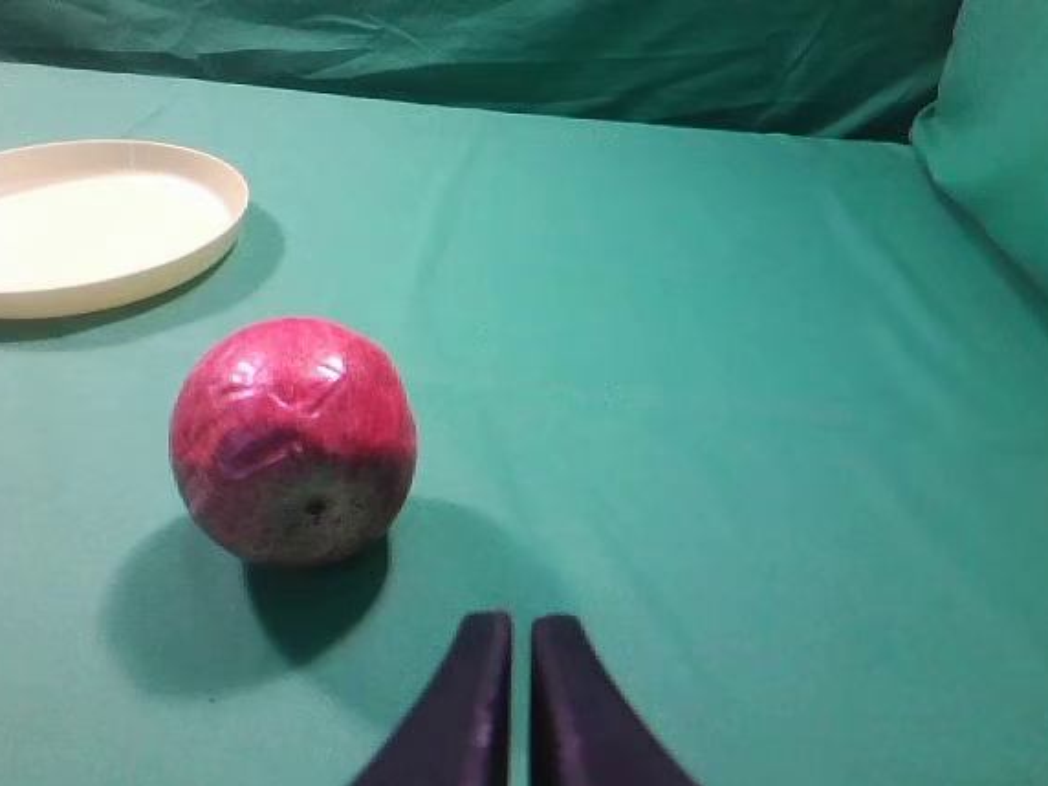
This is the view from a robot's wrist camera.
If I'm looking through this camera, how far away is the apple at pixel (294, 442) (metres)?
0.267 metres
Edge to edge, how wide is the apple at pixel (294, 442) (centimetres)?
7.4 centimetres
